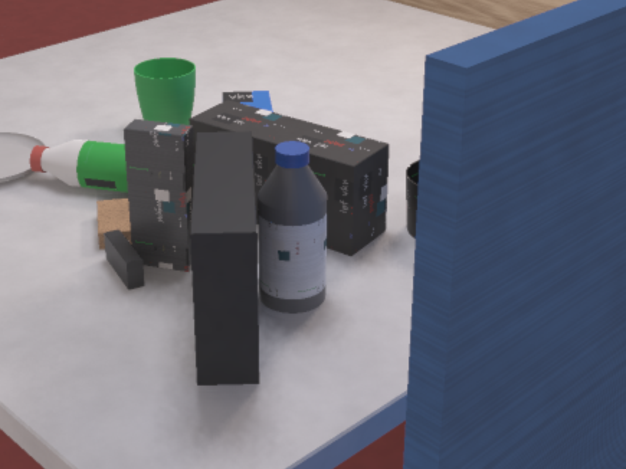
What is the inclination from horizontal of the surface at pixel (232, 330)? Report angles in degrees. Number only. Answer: 90
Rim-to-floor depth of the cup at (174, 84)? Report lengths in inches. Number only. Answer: 3
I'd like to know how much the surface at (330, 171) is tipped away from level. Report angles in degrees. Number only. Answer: 90
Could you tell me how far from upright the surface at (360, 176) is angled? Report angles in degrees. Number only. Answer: 0
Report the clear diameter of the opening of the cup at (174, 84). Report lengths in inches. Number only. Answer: 3
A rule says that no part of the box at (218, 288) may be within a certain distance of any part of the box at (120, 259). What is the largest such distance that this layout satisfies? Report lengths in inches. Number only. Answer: 2
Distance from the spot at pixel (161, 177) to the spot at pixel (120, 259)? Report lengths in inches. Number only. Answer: 4
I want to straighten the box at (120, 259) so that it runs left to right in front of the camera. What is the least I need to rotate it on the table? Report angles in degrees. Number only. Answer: 62
